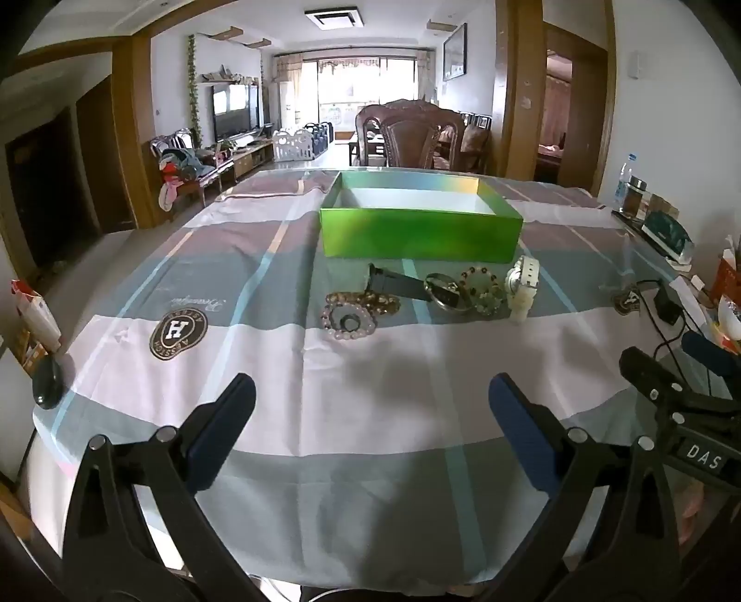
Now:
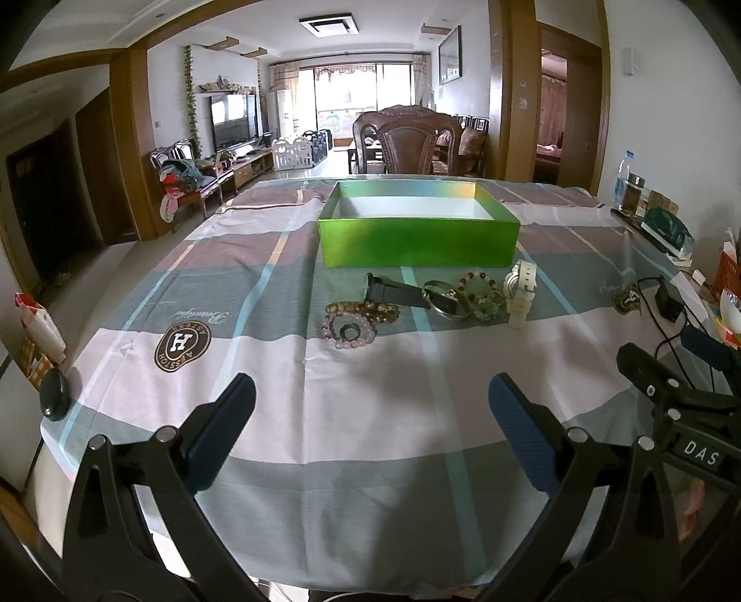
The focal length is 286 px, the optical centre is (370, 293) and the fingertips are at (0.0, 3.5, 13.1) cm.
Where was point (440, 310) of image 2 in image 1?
[441, 303]
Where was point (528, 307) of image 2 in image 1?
[529, 303]
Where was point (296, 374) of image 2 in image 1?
[294, 364]
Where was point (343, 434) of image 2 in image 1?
[341, 426]
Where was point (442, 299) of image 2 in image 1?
[444, 292]
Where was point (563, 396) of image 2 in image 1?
[562, 393]
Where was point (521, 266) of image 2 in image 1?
[523, 263]
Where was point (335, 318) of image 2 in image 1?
[335, 308]
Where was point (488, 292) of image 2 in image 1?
[490, 287]
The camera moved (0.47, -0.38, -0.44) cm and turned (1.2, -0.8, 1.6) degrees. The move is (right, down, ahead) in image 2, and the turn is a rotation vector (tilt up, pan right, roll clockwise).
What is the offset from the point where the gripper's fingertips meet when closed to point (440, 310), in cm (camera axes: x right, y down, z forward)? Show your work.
Same point in image 1: (441, 303)
Lens distortion: small
Without the rotation = (441, 303) rotated by (-1.2, 0.8, -1.6) degrees = (446, 307)
Shift in x = 446 − 440 = 6 px, too small to triangulate
Estimated depth ≈ 30.2 cm
Right of the camera ≈ 7.5 cm
Down from the camera ≈ 1.9 cm
From the fingertips = (right, down, depth) − fingertips = (7.5, 1.9, 30.2) − (0.0, 3.5, 13.1) = (7.5, -1.6, 17.1) cm
Would closing now pinch that exact spot? no
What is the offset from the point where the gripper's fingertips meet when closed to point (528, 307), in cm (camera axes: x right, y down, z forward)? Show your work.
Same point in image 1: (529, 303)
Lens distortion: too large to triangulate
Estimated depth ≈ 27.3 cm
Right of the camera ≈ 16.9 cm
Down from the camera ≈ 1.5 cm
From the fingertips = (right, down, depth) − fingertips = (16.9, 1.5, 27.3) − (0.0, 3.5, 13.1) = (16.9, -2.0, 14.2) cm
Would closing now pinch that exact spot? no
